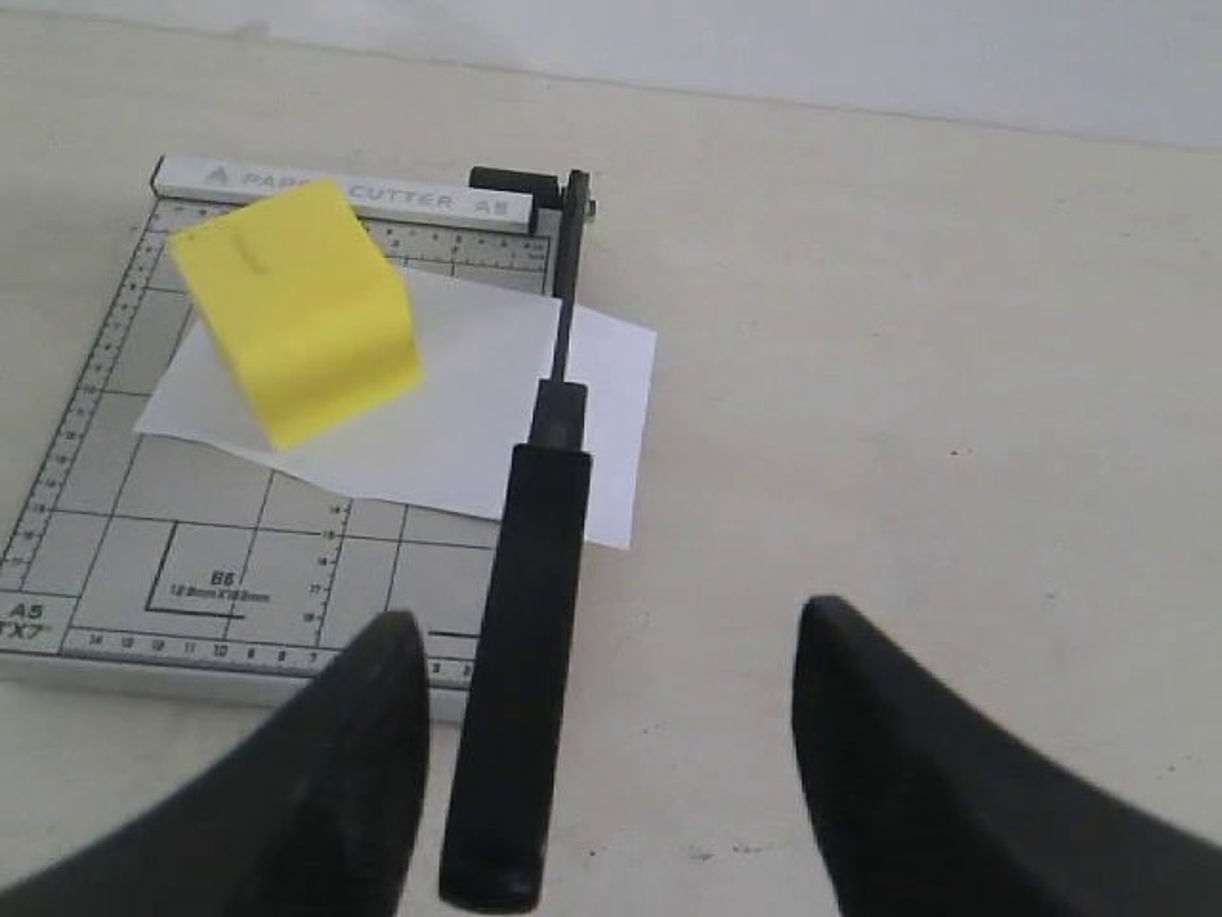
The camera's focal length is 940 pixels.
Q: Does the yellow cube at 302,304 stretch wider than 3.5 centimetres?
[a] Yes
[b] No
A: a
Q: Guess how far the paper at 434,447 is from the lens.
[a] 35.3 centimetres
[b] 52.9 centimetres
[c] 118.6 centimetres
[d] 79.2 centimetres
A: a
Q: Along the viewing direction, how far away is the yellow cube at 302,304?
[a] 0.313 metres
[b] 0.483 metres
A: a
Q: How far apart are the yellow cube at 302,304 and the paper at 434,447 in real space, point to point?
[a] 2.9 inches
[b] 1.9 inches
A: a
